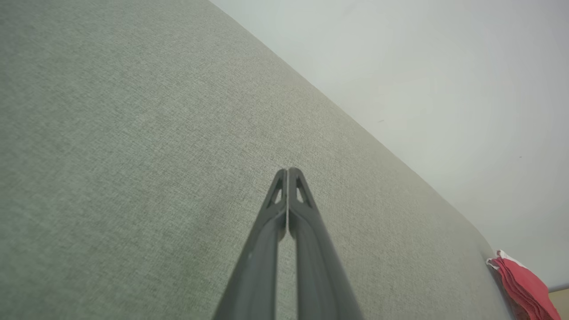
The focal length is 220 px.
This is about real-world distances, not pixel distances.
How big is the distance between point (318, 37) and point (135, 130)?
52.9 centimetres

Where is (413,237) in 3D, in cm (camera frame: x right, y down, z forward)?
(17.9, 9.6, 29.5)

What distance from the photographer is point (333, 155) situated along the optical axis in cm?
29.0

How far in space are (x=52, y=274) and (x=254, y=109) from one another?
20.9 cm

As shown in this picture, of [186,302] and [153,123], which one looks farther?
[153,123]

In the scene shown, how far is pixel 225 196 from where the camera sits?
17.2cm

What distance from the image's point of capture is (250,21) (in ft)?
1.791

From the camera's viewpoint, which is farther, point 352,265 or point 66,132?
point 352,265

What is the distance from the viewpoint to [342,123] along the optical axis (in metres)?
0.385

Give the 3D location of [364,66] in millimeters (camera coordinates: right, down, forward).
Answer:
(210, -271, 561)

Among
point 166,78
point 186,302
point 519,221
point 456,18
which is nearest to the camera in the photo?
point 186,302

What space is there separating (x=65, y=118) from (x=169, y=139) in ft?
0.212

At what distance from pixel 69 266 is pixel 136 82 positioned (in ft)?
0.481

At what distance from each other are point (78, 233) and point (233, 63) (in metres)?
0.248

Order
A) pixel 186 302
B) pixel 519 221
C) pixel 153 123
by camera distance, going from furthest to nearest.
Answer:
pixel 519 221
pixel 153 123
pixel 186 302

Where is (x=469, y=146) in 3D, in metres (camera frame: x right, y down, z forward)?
(0.558, -0.067, 0.633)

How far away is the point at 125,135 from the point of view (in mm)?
153

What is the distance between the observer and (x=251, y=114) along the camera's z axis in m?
0.241

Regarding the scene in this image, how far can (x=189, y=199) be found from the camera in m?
0.156

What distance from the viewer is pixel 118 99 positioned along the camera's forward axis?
163 mm

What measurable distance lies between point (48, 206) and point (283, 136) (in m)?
0.199

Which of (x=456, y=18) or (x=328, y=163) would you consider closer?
(x=328, y=163)

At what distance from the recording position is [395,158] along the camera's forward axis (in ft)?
1.537
